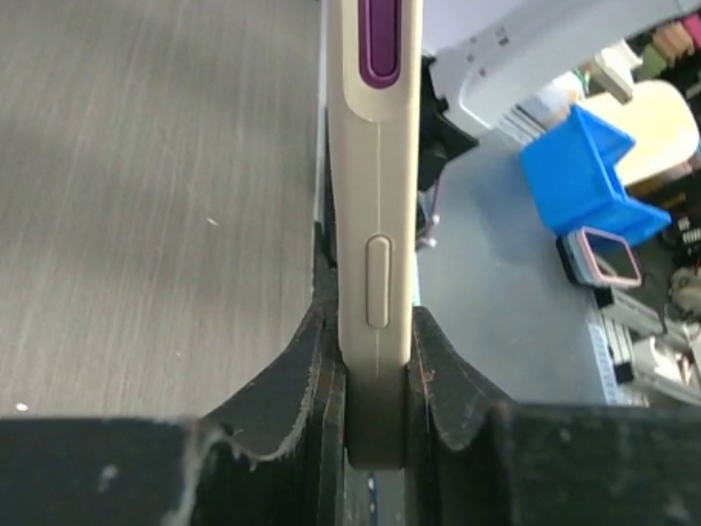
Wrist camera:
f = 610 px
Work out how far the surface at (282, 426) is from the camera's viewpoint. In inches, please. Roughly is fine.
It's roughly 3 in from the lens.

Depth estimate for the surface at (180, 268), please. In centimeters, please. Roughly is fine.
Estimated at 43 cm.

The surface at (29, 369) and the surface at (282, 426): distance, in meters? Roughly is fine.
Straight line: 0.32 m.

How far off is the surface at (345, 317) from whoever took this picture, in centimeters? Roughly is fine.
Depth: 10 cm.

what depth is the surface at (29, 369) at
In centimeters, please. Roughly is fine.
35 cm from the camera.

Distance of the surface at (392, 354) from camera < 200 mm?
Yes.

